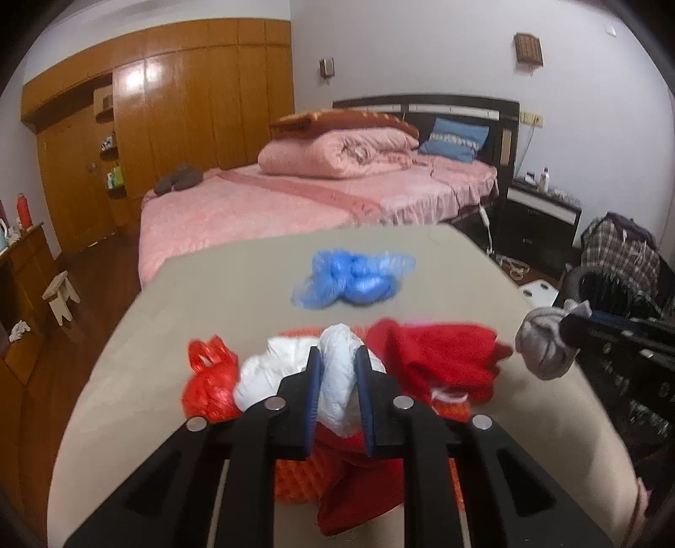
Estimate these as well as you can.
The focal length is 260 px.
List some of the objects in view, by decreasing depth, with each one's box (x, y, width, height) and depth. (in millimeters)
blue pillow: [419, 118, 70, 45]; 1387 mm
black nightstand: [495, 181, 86, 96]; 1142 mm
pink rolled quilt: [258, 128, 160, 51]; 1037 mm
blue plastic bag: [292, 249, 123, 60]; 278 mm
red cloth: [365, 319, 148, 85]; 164 mm
red plastic bag: [182, 336, 59, 87]; 152 mm
red cloth: [315, 423, 89, 113]; 107 mm

